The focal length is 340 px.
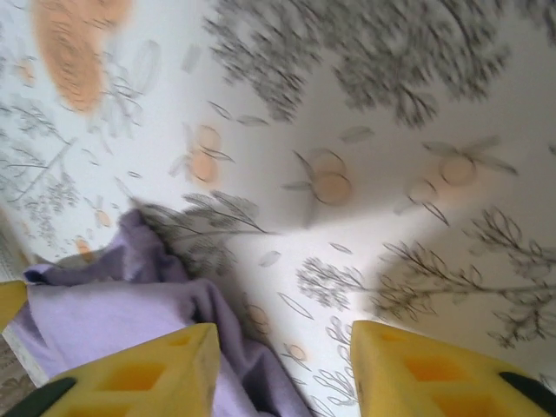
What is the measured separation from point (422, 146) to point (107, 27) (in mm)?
109

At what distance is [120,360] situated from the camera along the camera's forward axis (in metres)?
0.070

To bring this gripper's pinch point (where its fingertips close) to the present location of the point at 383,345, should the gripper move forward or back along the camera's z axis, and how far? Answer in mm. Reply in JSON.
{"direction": "back", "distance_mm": 19}

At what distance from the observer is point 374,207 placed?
0.277 ft

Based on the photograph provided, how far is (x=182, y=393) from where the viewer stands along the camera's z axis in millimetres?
63

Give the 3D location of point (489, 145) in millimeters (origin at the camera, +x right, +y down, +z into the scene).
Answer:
(41, -12, 65)

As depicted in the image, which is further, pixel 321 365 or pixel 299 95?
pixel 321 365

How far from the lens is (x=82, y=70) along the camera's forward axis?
132 millimetres

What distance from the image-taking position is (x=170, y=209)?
135mm

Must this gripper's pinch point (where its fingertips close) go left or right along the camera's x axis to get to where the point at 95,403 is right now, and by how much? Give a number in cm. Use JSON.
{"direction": "left", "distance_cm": 3.3}

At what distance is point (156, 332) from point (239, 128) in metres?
0.098

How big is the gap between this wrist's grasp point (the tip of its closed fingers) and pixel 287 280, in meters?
0.023

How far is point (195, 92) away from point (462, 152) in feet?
0.248

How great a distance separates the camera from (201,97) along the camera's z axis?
10.2cm

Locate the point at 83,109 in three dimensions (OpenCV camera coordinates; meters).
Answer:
(-0.083, -0.042, 0.142)

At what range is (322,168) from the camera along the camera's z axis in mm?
89

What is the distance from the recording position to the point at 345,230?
92 millimetres

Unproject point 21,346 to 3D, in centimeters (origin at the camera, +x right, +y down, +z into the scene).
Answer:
(-38.8, 20.7, 50.2)

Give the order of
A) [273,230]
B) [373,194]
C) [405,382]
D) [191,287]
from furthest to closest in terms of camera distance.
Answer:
[191,287]
[273,230]
[373,194]
[405,382]

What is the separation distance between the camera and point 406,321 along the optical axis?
93 millimetres

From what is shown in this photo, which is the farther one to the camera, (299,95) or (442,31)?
(299,95)

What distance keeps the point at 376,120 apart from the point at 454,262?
0.038 metres

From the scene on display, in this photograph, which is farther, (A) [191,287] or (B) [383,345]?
(A) [191,287]

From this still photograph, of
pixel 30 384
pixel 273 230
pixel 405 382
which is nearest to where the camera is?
pixel 405 382

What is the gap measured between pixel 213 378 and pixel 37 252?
0.246m

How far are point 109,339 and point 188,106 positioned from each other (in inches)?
5.45

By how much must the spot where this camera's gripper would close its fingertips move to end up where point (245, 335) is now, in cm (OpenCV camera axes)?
(-1.6, 1.8, 4.8)
